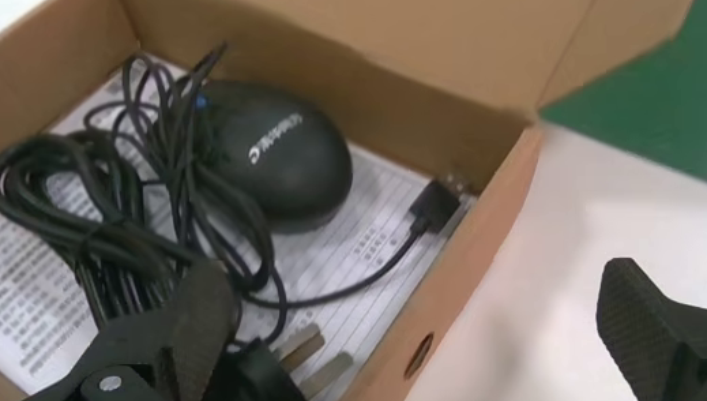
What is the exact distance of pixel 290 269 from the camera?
24.6cm

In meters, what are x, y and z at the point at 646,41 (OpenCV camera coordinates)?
(0.099, -0.053, 0.199)

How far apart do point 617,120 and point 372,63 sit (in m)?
0.117

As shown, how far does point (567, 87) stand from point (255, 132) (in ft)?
0.395

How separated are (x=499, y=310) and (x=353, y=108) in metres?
0.109

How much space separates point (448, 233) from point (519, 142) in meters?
0.053

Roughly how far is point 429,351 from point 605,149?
0.125m

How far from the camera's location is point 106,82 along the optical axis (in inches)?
12.88

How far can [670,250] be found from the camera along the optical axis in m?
0.230

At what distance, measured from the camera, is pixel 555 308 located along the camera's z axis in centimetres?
22.4

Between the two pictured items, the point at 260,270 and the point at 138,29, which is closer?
the point at 260,270

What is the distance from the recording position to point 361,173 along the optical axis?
0.889 feet

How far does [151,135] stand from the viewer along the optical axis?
0.269 metres

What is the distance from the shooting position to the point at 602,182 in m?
0.252

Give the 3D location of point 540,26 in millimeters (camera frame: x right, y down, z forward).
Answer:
(71, -65, 226)

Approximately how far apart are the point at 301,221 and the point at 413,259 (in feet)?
0.157

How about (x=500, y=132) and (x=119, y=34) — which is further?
(x=119, y=34)

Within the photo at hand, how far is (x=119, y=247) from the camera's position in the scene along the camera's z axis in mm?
221

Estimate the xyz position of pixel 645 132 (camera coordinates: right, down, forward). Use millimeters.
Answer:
(131, -30, 264)

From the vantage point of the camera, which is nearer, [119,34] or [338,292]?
[338,292]

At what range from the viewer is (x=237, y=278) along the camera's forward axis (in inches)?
9.17
